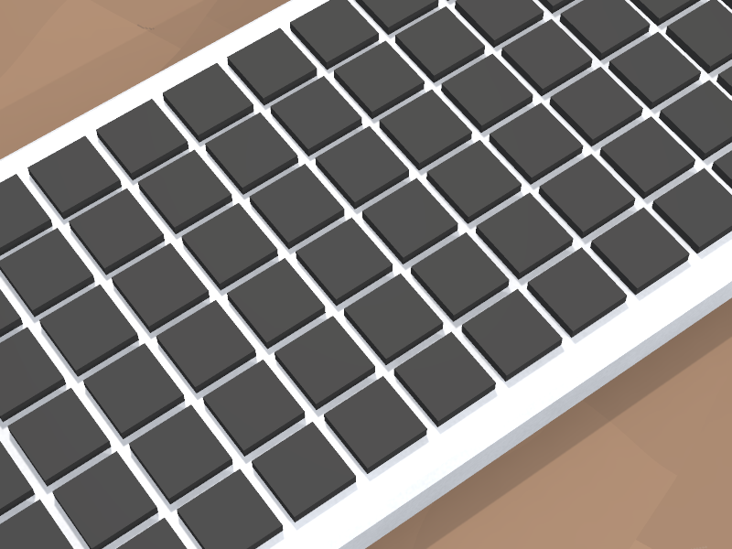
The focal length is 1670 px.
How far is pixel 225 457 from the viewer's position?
0.357 metres

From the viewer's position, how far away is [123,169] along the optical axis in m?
0.400

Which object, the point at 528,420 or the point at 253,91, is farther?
the point at 253,91

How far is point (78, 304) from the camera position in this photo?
37.7 cm

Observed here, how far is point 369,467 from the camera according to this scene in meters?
0.356

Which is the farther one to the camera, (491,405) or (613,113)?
(613,113)

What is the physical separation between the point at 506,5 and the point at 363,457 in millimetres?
131

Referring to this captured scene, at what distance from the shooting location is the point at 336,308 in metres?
0.380

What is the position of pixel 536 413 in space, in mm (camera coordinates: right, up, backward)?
(38, -31, -368)

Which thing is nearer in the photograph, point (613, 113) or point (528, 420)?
point (528, 420)

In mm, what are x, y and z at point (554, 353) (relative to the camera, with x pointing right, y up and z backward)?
(42, -18, -374)

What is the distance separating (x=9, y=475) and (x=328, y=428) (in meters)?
0.069

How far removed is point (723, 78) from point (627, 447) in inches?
3.87

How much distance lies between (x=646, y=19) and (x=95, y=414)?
0.172 metres

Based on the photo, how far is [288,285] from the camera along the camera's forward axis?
379 millimetres

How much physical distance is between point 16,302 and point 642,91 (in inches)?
6.25

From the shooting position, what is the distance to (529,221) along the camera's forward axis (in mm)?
389

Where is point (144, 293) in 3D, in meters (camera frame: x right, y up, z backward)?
(-0.050, -0.004, -0.378)

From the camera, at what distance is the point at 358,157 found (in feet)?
1.306

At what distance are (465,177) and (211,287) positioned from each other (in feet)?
0.216

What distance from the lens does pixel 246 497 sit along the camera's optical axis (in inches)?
13.86
